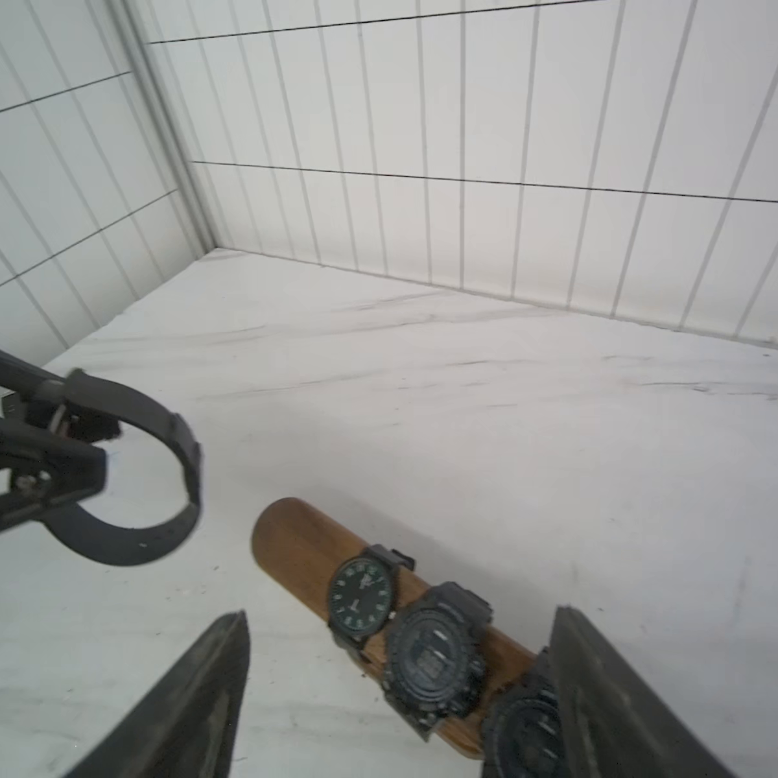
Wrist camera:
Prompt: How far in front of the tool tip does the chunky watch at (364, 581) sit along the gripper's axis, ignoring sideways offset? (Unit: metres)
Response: 0.121

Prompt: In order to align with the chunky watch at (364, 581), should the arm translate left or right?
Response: left

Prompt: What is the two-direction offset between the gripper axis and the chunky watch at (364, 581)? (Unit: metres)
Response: 0.021 left, 0.124 down

